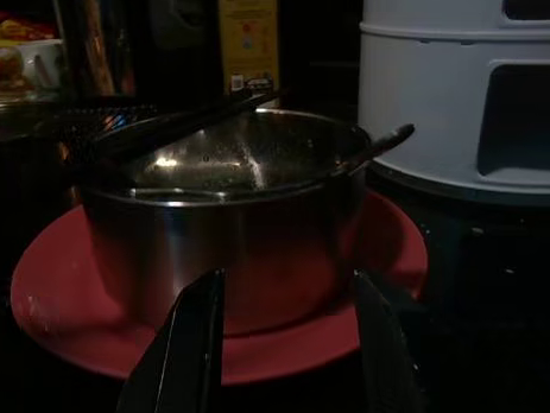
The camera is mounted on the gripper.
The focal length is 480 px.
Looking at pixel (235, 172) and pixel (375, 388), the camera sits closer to pixel (375, 388).
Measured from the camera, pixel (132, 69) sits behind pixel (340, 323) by 11.7 in.
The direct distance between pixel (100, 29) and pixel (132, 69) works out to 2.0 in.
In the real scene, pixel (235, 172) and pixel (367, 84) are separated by 6.4 in, point to point.
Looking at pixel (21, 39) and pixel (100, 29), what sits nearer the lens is pixel (100, 29).
